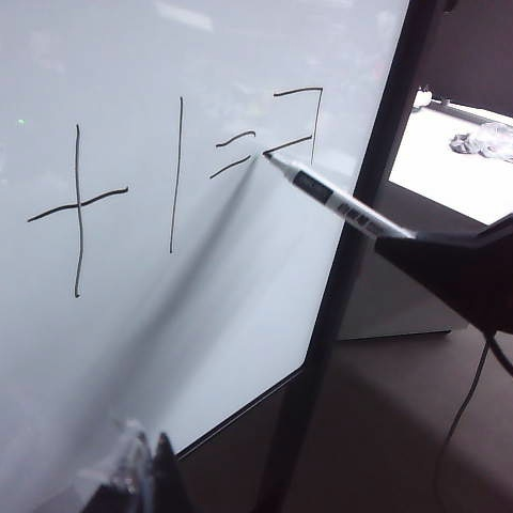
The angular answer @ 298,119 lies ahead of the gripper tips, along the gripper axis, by 0.319 m.
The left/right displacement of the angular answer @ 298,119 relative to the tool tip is 0.086 m right.
